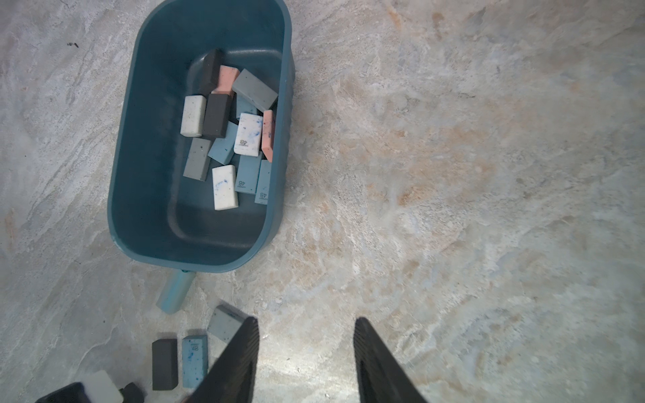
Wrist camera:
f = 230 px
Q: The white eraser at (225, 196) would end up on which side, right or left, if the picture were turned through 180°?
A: right
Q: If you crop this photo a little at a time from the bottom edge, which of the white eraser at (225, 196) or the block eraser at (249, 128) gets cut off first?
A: the white eraser
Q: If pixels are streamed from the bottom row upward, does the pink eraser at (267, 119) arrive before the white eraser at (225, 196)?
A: no
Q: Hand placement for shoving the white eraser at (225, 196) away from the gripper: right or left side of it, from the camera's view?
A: right
